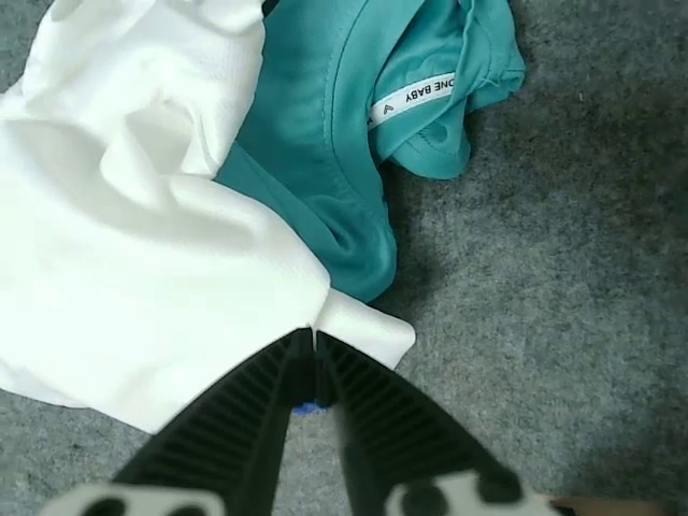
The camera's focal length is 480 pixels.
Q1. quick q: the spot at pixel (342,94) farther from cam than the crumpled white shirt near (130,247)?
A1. yes

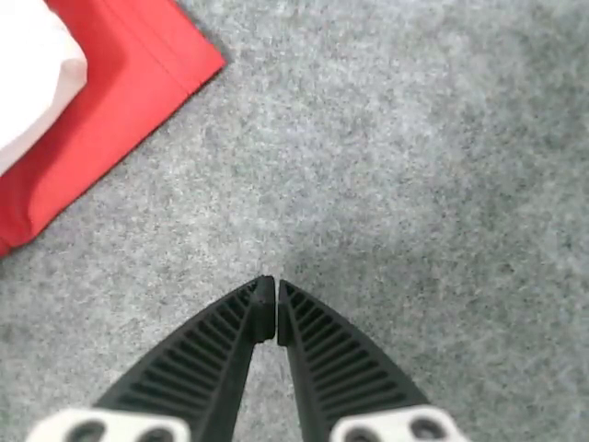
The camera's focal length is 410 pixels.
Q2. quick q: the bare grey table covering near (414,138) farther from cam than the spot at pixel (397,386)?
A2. yes

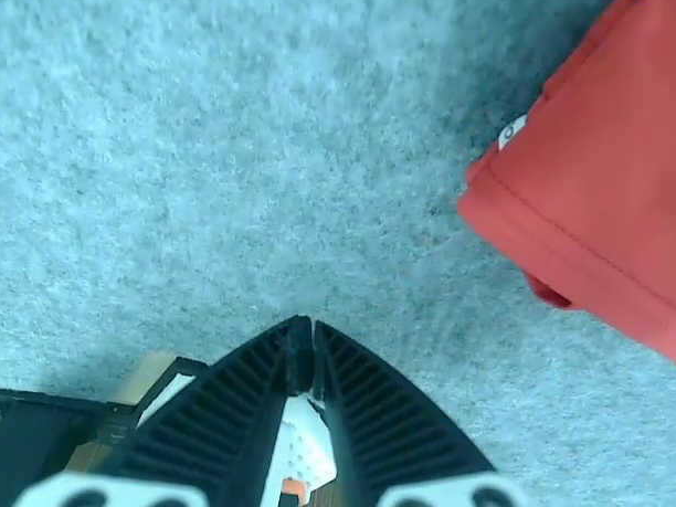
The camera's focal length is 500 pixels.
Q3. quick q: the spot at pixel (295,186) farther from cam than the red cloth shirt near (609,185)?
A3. yes

